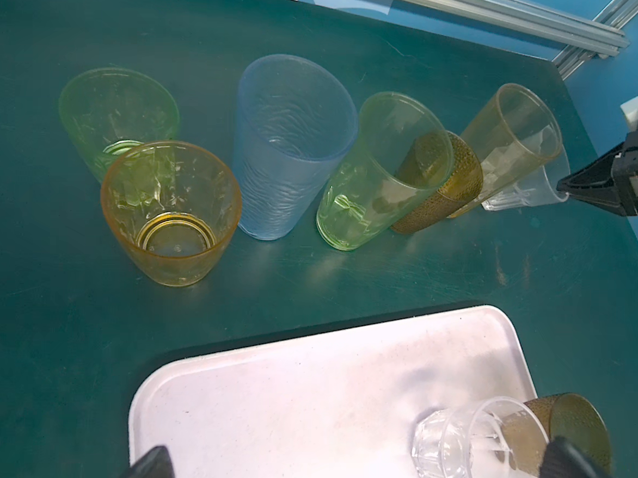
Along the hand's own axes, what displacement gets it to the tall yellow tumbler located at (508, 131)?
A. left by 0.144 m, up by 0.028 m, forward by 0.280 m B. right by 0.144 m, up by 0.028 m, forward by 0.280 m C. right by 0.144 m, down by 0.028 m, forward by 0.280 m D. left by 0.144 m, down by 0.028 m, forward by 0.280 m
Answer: B
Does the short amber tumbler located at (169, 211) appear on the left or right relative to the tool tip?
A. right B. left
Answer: B
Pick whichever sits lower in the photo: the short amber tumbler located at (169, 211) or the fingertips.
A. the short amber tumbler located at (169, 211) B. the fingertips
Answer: B
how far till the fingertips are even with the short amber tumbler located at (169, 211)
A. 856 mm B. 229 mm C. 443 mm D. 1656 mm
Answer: B
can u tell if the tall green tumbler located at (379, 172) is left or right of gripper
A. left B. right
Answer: B
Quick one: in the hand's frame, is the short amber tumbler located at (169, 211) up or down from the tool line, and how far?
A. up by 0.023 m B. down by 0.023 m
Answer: B
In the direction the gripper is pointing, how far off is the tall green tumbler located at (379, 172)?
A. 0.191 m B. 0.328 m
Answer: A
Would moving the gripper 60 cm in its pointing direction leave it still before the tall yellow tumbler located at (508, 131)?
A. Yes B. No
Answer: B
